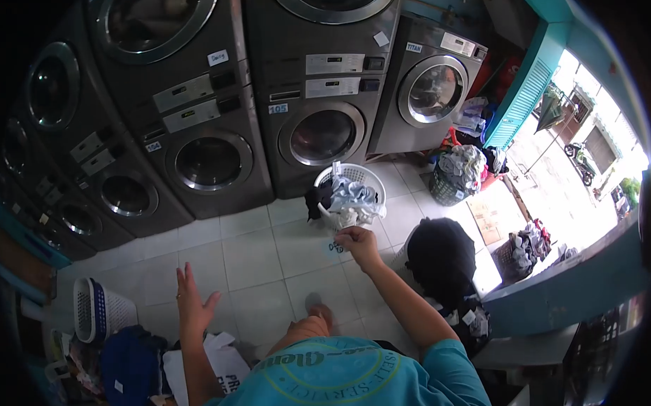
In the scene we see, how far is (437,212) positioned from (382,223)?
60.7cm

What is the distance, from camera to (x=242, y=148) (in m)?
1.171

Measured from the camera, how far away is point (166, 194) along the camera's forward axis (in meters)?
1.214

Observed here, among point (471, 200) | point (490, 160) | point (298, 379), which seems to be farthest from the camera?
point (471, 200)

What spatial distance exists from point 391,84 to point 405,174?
1047 millimetres

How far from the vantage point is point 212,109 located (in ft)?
2.820

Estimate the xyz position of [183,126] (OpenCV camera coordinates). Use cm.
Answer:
(-70.5, -40.0, 86.1)

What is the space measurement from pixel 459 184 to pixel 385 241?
815 mm

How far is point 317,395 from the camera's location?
0.185 m

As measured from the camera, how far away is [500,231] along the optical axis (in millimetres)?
1735

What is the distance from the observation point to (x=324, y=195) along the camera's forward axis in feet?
4.485

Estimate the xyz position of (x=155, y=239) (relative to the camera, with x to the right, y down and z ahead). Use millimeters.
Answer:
(-1630, 311, 1579)

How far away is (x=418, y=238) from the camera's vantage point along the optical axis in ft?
3.472

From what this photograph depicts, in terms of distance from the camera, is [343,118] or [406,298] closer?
[406,298]

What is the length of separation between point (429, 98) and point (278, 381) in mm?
1936

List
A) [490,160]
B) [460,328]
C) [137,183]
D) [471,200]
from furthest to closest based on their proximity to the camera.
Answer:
[471,200] → [490,160] → [137,183] → [460,328]

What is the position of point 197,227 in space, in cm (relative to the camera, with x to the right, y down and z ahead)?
(-109.3, 18.8, 160.6)

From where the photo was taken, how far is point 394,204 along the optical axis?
1774 mm

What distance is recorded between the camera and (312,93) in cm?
97.5

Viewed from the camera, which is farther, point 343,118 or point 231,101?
point 343,118

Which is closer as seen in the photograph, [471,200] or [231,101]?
[231,101]

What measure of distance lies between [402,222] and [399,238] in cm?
15.5

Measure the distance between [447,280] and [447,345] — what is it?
77.6 centimetres
